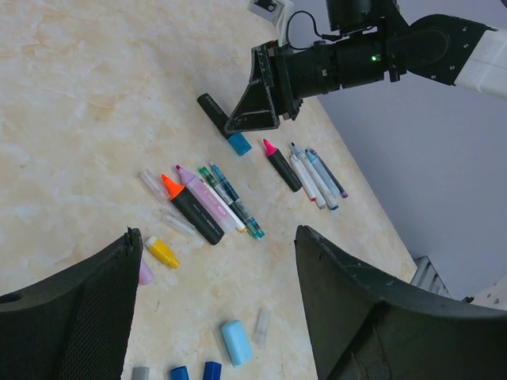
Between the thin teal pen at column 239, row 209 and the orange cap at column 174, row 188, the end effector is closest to the orange cap.
